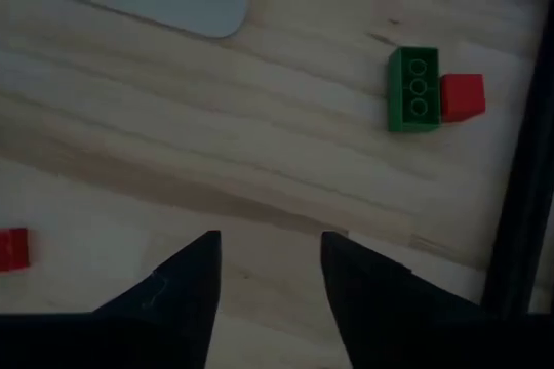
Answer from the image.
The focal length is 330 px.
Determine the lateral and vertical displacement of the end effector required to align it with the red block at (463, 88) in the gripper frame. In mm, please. Right 157 millimetres, up 37 millimetres
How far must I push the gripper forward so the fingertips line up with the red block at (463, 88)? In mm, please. 165 millimetres
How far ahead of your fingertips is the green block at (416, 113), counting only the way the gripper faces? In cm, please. 16.5 centimetres
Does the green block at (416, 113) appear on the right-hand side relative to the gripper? Yep
